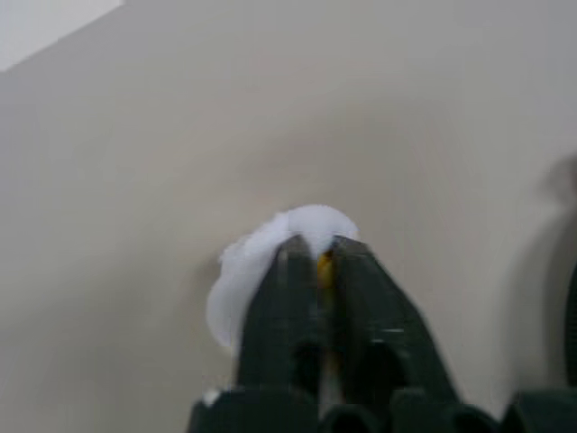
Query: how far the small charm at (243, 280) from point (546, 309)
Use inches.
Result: ~3.4 inches.
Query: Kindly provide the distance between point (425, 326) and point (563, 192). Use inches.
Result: ~3.2 inches.
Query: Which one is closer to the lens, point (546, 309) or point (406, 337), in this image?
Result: Point (406, 337).
